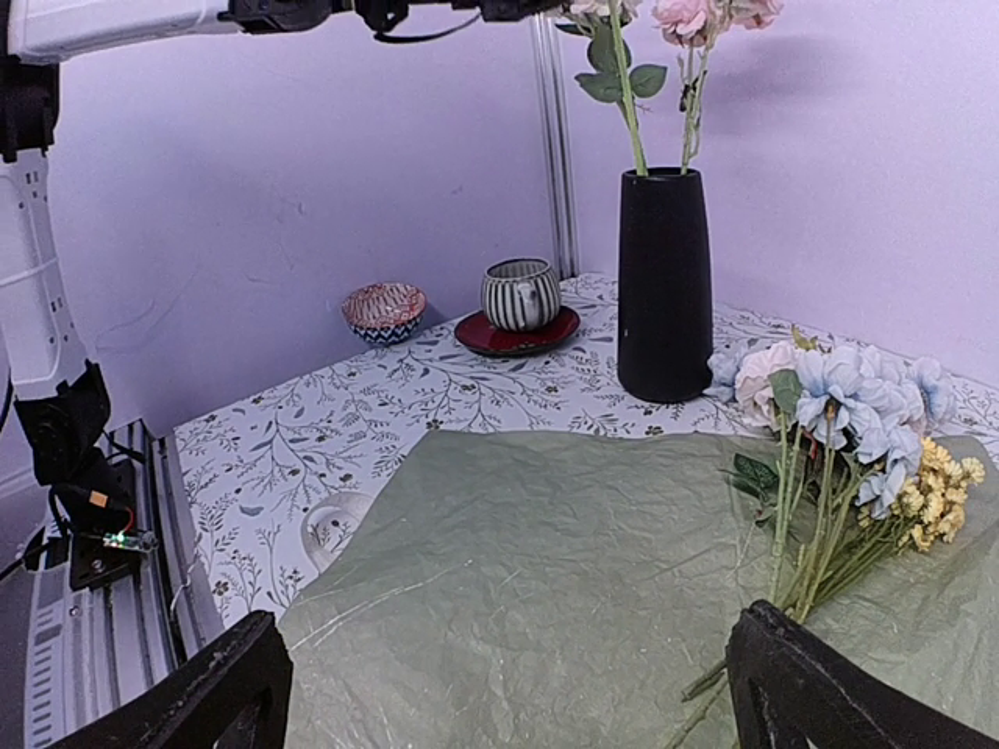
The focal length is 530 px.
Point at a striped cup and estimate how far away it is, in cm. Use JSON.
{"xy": [522, 297], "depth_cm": 62.6}
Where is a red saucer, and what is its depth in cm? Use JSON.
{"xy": [476, 334], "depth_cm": 67.4}
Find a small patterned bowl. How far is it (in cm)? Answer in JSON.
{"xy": [383, 312], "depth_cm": 71.1}
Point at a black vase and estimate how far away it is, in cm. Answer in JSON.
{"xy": [664, 272], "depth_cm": 43.7}
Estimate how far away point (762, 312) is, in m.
0.666
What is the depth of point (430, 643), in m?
0.267
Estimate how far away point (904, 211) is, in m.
0.454
